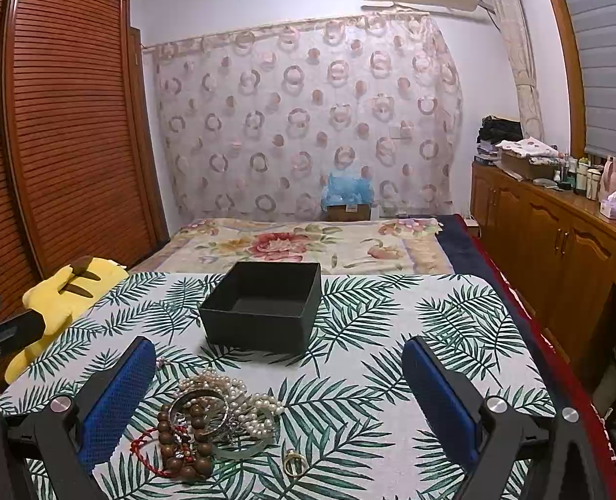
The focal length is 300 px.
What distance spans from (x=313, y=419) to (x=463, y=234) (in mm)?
1292

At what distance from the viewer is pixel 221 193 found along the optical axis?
2.313 metres

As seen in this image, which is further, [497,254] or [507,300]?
[497,254]

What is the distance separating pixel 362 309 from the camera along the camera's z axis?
416mm

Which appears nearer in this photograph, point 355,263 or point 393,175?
point 355,263

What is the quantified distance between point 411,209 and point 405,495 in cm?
220.4

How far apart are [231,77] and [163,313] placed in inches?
82.09

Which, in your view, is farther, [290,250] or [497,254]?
[497,254]

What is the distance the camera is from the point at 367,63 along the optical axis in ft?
6.070

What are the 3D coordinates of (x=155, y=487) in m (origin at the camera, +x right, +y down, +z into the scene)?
(-0.126, 0.208, 0.177)

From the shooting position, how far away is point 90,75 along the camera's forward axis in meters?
0.865

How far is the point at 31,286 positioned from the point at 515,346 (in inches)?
48.83

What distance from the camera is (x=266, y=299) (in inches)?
17.83

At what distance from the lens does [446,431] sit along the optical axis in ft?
0.244

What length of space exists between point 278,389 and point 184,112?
2.344 metres

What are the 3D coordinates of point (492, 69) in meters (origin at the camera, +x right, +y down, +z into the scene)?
(1.456, -1.373, 1.707)

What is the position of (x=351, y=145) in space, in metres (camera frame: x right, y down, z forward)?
(0.324, -0.760, 2.117)

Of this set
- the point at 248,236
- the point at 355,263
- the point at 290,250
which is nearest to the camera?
the point at 355,263

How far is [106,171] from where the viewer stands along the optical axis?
1.059 metres

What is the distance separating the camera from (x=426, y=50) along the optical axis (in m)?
1.737

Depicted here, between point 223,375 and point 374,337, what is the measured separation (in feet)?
0.612

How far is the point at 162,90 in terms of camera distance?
1.994 meters

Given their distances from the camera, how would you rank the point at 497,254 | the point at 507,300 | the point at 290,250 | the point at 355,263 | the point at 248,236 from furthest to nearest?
the point at 497,254 → the point at 248,236 → the point at 290,250 → the point at 355,263 → the point at 507,300
